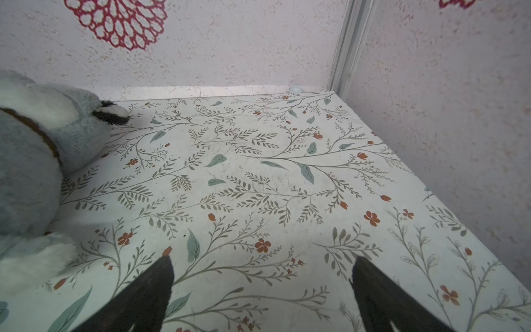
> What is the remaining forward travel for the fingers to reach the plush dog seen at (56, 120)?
13.4 centimetres
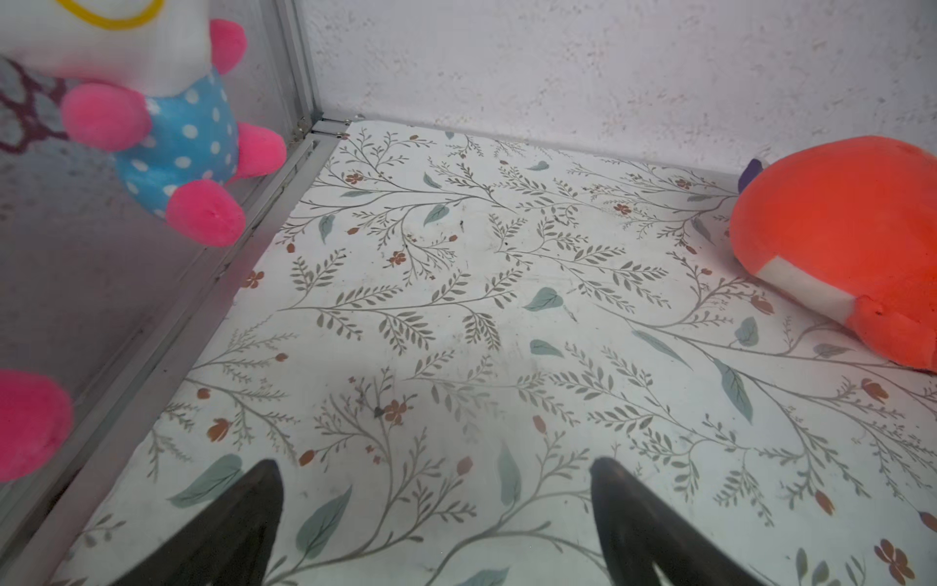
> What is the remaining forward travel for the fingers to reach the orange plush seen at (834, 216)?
13.1 centimetres
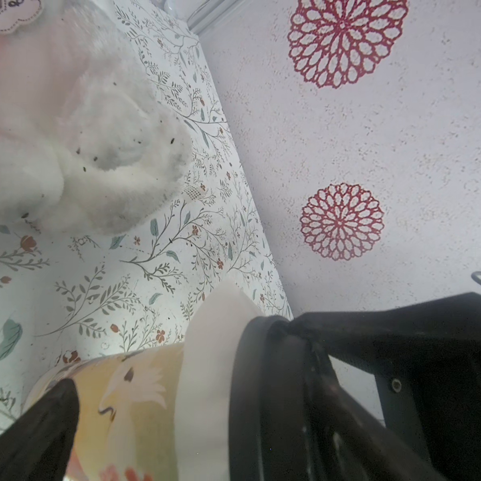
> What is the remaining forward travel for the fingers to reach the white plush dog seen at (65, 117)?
8.8 centimetres
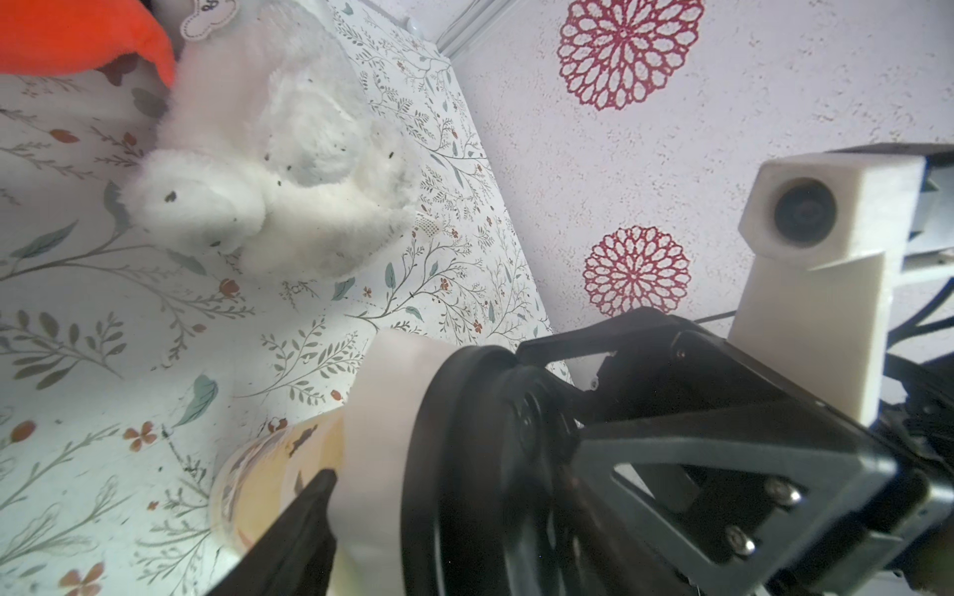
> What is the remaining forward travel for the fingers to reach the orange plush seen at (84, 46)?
12.6 centimetres
